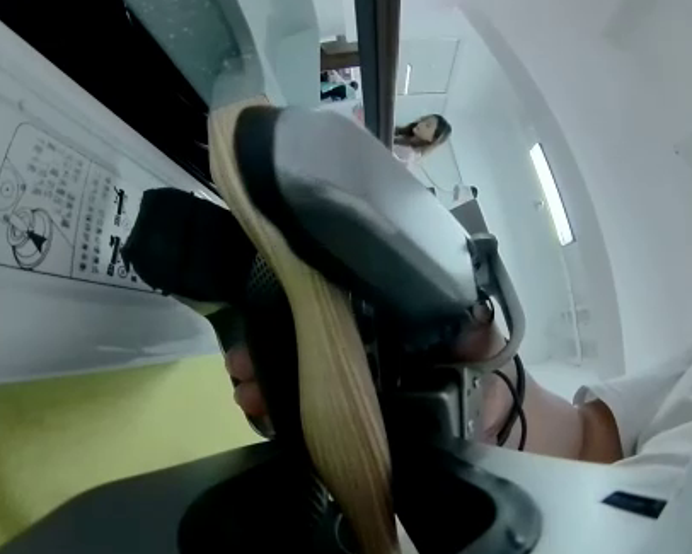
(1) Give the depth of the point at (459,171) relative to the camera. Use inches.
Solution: Approximately 134.9in.
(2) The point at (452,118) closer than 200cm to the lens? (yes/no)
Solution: No.
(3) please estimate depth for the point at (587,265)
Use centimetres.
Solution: Approximately 118.4cm.
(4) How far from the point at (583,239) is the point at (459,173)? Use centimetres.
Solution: Approximately 258.6cm.
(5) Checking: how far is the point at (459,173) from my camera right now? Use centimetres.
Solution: Approximately 342.4cm.
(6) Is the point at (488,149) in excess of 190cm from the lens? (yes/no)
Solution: Yes.
